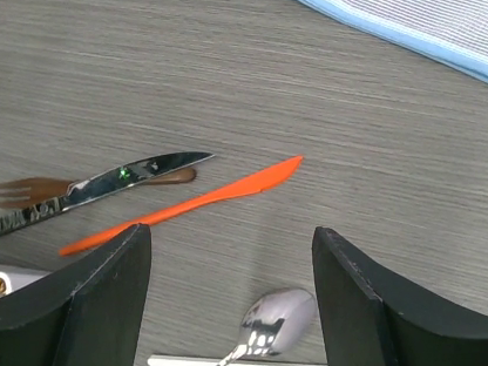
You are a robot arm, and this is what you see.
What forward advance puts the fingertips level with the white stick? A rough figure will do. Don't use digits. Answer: two centimetres
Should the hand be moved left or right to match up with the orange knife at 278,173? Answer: right
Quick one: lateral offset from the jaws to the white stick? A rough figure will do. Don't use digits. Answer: five centimetres to the left
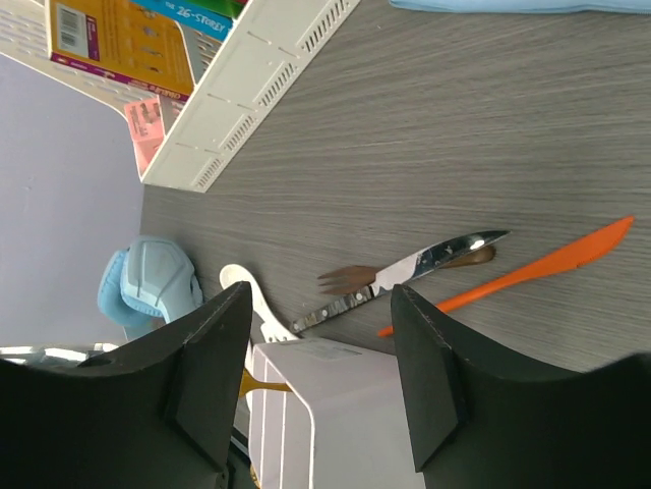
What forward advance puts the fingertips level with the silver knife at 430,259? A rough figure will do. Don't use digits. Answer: nine centimetres
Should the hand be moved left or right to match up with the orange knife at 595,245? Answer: right
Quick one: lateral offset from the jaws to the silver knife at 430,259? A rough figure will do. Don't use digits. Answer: eight centimetres to the right
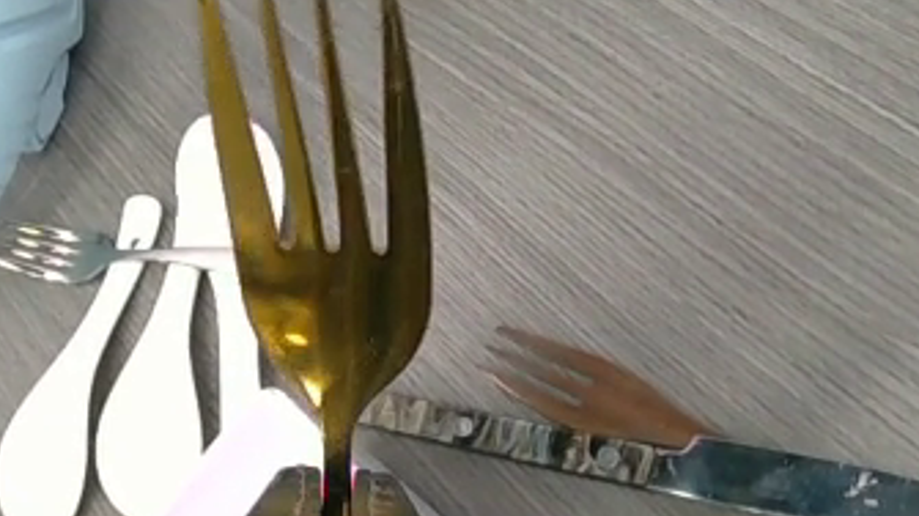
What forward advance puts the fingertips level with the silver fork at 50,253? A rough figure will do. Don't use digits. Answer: twenty-four centimetres
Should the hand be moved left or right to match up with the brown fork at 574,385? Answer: right
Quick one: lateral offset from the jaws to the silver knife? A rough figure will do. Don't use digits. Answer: thirteen centimetres to the right
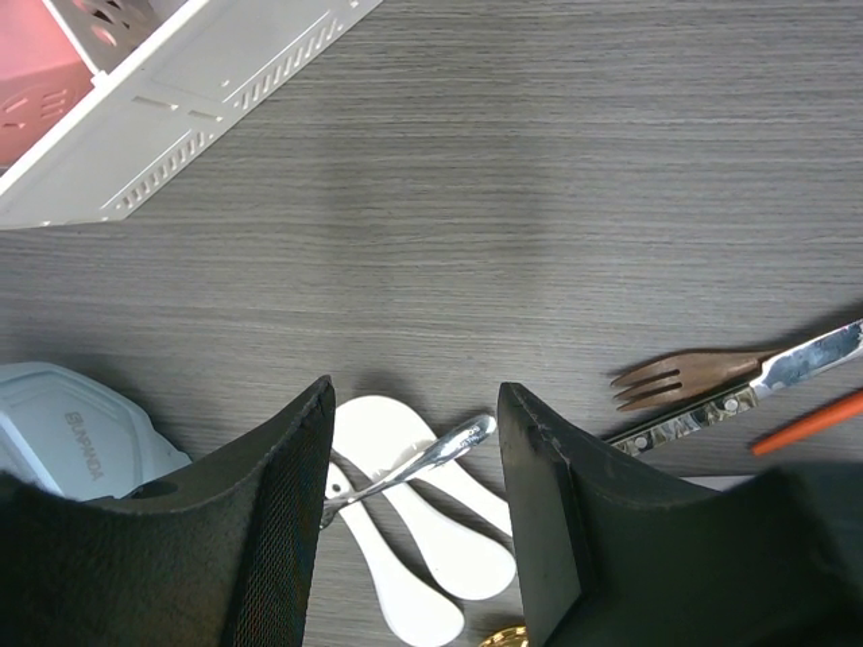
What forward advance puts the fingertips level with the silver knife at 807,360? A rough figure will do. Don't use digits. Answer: six centimetres
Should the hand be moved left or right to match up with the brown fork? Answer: right
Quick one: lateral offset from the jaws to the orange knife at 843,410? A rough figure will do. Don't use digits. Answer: twenty centimetres to the right
